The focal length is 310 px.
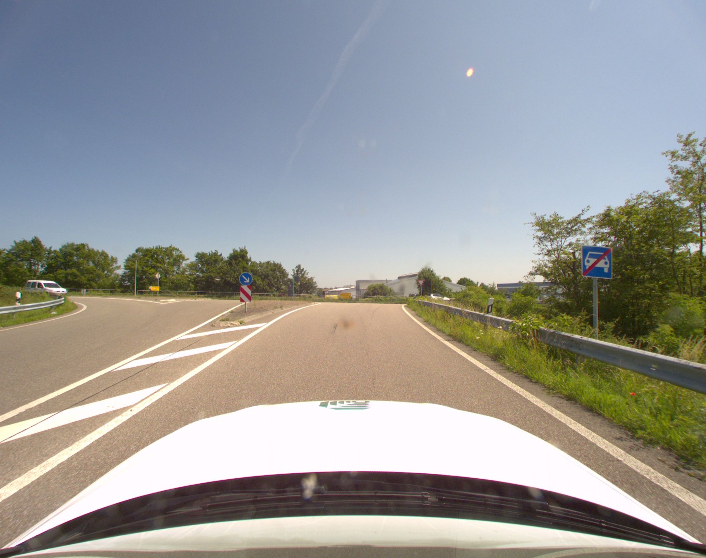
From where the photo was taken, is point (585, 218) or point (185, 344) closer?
point (185, 344)

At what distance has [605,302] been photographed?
1037cm

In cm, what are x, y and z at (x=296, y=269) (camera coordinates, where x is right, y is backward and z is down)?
(-1058, -5649, -166)

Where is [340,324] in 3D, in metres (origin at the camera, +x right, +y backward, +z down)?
(-0.52, -11.58, 1.70)

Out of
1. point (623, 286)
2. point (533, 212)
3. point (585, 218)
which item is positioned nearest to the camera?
point (623, 286)

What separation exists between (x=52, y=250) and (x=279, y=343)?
65236 mm

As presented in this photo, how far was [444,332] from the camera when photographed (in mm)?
10477

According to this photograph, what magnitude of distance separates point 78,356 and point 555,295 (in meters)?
16.7

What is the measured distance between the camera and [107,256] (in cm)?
5148

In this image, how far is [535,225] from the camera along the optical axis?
13.5 meters

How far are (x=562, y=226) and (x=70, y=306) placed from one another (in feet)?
91.3

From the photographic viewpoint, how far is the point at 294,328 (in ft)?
34.3

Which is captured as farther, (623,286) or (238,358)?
(623,286)

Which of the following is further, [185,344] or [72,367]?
[185,344]

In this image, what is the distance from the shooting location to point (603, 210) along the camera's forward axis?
10.9 metres

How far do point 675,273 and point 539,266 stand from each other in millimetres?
5208

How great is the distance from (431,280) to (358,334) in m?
50.8

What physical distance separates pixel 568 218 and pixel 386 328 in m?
9.71

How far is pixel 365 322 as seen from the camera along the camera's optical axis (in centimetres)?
1239

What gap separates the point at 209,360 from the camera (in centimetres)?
602

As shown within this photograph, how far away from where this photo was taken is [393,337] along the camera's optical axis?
9.03 metres

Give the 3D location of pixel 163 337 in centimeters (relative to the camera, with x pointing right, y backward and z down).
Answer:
(-551, -872, 167)

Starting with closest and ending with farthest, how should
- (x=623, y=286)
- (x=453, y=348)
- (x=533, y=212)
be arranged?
(x=453, y=348), (x=623, y=286), (x=533, y=212)
